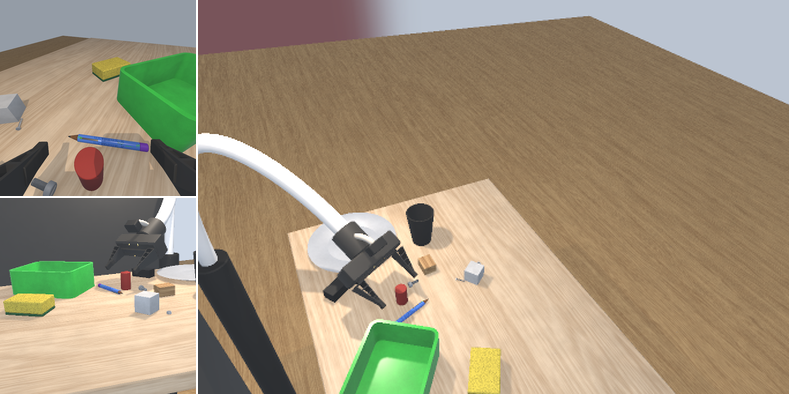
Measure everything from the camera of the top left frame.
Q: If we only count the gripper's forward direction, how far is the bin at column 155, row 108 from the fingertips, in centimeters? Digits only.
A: 4.5
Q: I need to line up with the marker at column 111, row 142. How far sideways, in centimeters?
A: right 1.9
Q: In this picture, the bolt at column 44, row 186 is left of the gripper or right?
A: left
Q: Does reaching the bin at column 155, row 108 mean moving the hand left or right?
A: right
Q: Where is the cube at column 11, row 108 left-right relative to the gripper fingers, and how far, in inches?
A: left 6.2
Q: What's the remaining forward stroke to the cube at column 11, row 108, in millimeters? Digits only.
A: 85
